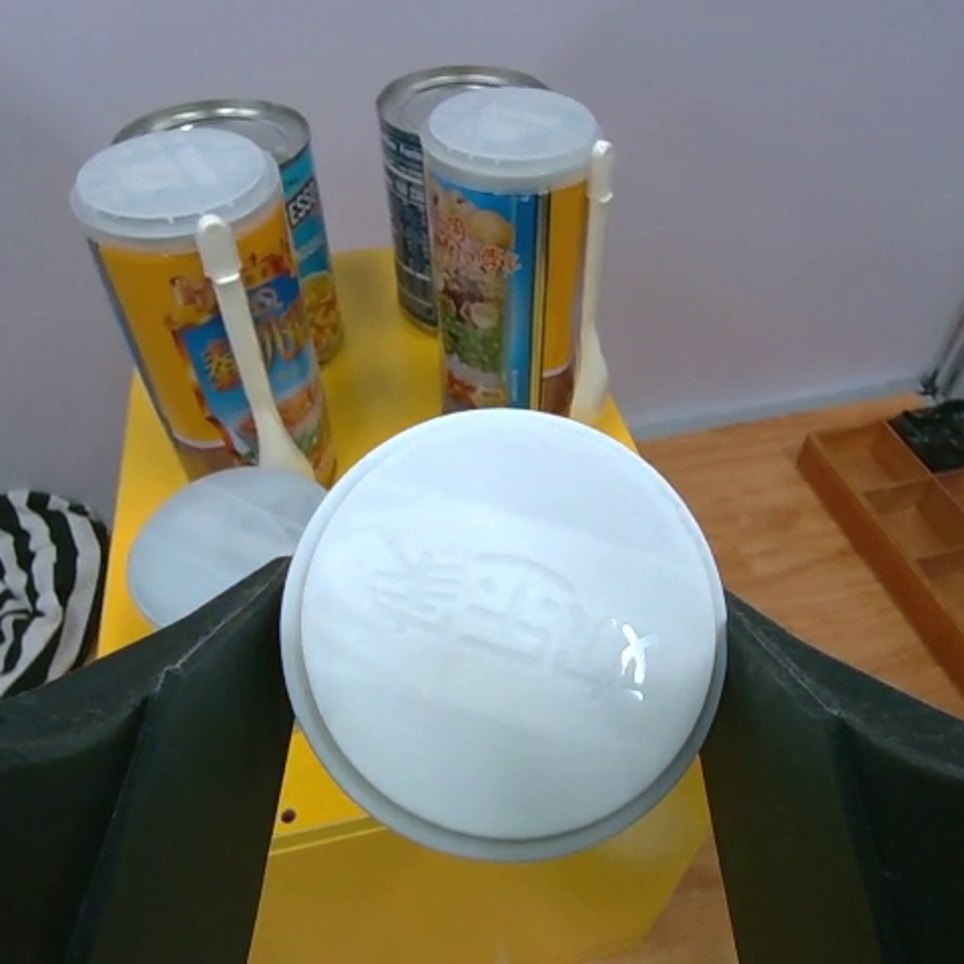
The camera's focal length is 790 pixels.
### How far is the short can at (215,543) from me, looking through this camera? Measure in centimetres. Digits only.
24.6

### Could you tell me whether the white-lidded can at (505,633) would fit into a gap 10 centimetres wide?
yes

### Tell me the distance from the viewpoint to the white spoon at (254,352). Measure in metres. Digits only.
0.275

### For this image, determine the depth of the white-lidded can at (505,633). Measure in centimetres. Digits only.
11.0

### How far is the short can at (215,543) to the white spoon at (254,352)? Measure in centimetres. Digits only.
7.1

